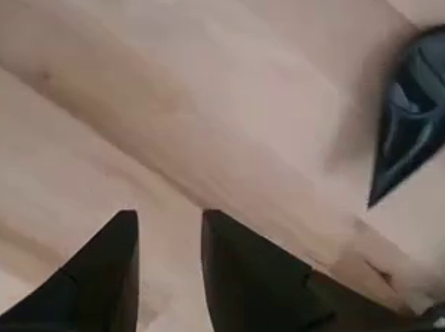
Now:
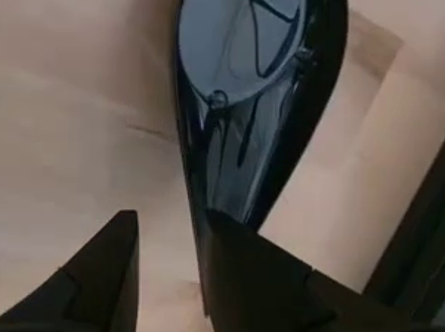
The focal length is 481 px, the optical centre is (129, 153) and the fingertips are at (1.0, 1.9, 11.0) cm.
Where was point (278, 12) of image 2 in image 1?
[443, 80]
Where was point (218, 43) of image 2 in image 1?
[409, 86]
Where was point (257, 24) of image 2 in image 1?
[431, 83]
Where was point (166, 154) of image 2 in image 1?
[364, 137]
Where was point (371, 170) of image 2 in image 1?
out of view
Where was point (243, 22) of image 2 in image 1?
[424, 80]
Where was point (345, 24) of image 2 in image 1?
out of view
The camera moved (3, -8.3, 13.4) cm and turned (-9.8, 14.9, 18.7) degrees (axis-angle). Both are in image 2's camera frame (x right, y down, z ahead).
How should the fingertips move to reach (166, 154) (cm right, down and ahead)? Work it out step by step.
Same point in image 1: (364, 137)
Lens distortion: small
With the camera's turn undone = (364, 137) rotated by (9.8, -14.9, -18.7) degrees = (201, 7)
Disparity in y = 7 - 154 = -147 px
Pixels from centre = 7 - 153 = -146 px
Depth = (focal length * move down - pixels from centre * move ahead) / disparity = (481 * (-8.3) - (-146) * 13.4) / (-147) = (-3992.3 - (-1956.4)) / (-147) = -2035.9 / (-147) = 13.8 cm
Right of the camera = (x - centre x) * depth / focal length = (166 - 129) * 13.8 / 481 = 1.1 cm
Down from the camera = (y - centre y) * depth / focal length = (154 - 153) * 13.8 / 481 = 0.0 cm
Offset = (right, down, depth) - fingertips = (1.1, 0.0, 13.8) - (1.0, 1.9, 11.0) = (0.1, -1.9, 2.8) cm
Between the fingers? no
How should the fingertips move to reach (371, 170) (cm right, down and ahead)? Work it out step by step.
Same point in image 1: out of view, so can't triangulate
Depth by eye ≈ 16.4 cm
Right of the camera = (x - centre x) * depth / focal length = (371 - 129) * 16.4 / 481 = 8.3 cm
Down from the camera = (y - centre y) * depth / focal length = (170 - 153) * 16.4 / 481 = 0.6 cm
Offset = (right, down, depth) - fingertips = (8.3, 0.6, 16.4) - (1.0, 1.9, 11.0) = (7.3, -1.3, 5.4) cm
Between the fingers? no
